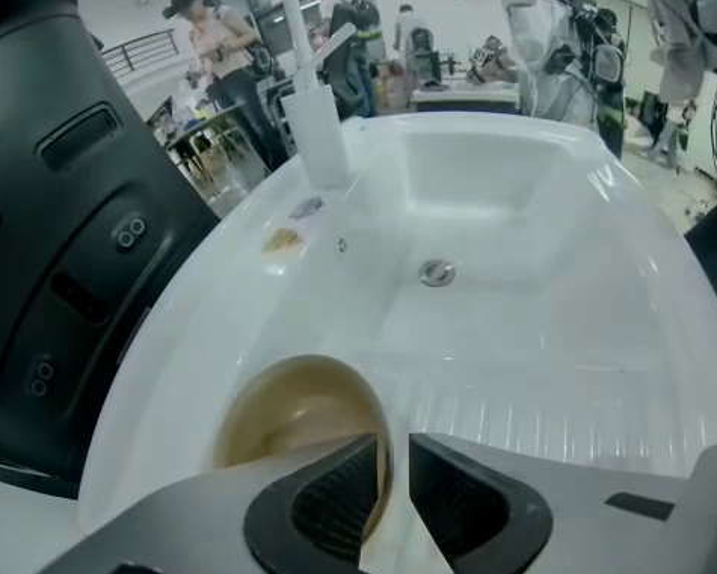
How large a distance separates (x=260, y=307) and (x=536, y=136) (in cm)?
47.9

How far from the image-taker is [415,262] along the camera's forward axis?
0.382 metres

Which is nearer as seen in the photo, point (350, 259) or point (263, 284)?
point (263, 284)

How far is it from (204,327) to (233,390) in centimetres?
6.5

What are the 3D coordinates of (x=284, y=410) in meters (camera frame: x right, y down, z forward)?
(-0.053, 0.082, 0.140)

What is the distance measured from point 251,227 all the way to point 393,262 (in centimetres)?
20.6

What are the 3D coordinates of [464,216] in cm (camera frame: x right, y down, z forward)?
(20.3, -14.3, 41.7)

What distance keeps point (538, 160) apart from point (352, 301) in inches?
15.66

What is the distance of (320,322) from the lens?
0.223 meters

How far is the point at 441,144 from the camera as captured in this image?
369mm

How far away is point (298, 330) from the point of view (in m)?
0.196

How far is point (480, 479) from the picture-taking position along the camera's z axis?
0.158ft

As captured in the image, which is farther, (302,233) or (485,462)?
(302,233)

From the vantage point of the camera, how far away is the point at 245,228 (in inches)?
9.69

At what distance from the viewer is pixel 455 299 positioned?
0.320 meters

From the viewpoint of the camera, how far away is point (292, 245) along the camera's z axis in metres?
0.227

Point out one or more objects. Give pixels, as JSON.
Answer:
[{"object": "bowl", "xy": [295, 411]}]

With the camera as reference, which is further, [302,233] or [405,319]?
[405,319]
